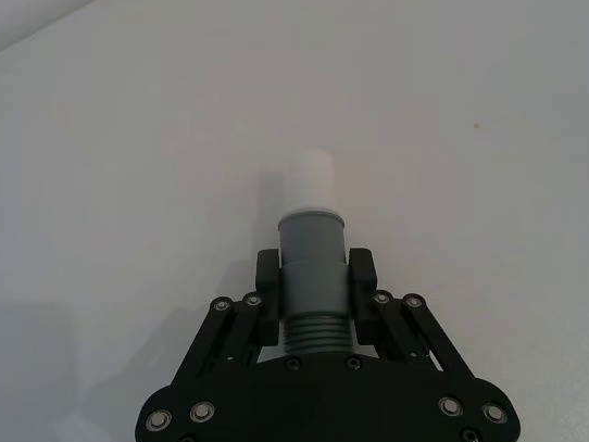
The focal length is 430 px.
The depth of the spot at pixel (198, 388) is 4.0 inches.
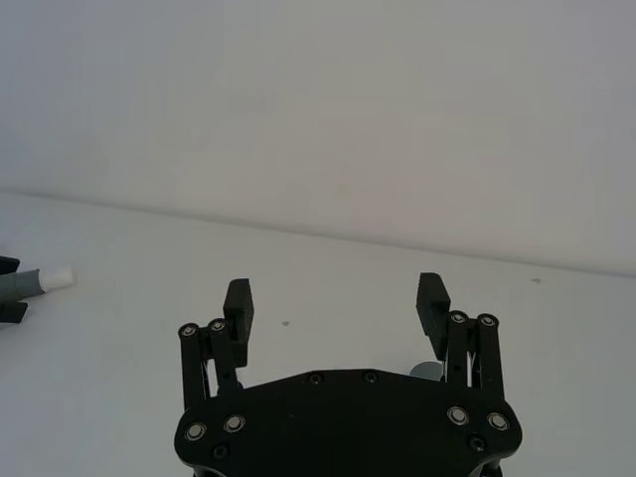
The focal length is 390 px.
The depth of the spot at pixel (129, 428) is 10.4 inches.
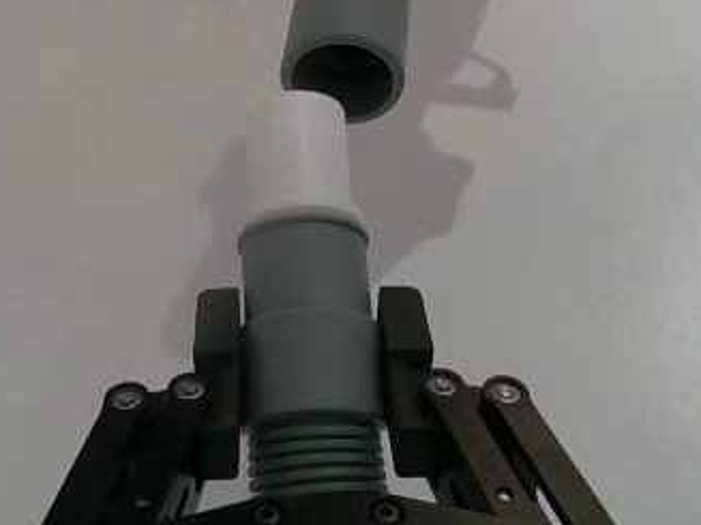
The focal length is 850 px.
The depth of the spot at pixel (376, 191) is 11.9 inches.
